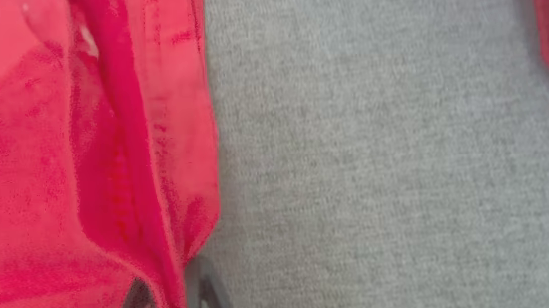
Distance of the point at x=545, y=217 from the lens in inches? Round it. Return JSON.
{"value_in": 6}
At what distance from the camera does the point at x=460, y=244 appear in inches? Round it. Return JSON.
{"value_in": 6}
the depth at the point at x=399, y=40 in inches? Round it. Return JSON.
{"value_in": 7}
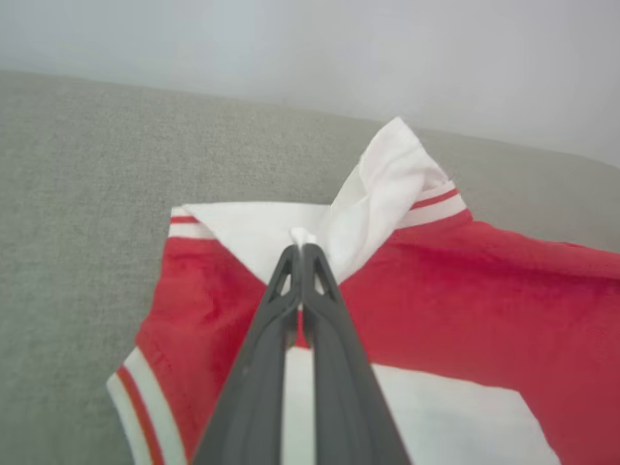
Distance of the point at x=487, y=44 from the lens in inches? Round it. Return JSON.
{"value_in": 18}
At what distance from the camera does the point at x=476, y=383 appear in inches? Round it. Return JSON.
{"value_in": 6}
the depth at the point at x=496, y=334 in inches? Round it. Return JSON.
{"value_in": 7}
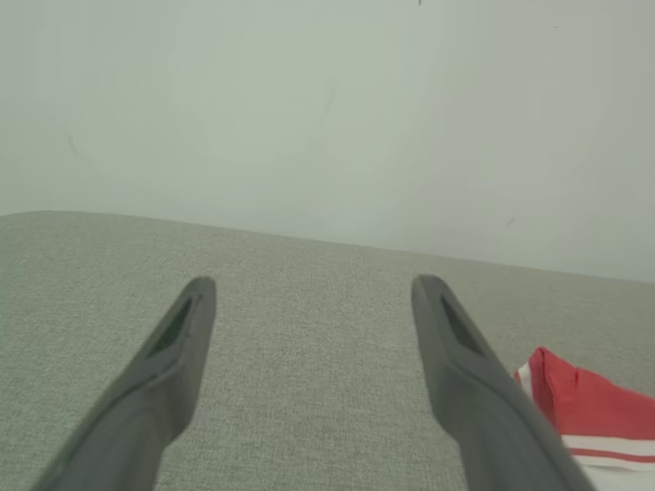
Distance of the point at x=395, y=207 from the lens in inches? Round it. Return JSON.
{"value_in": 26}
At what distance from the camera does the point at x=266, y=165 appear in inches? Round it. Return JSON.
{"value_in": 25}
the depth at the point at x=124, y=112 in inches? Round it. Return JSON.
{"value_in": 24}
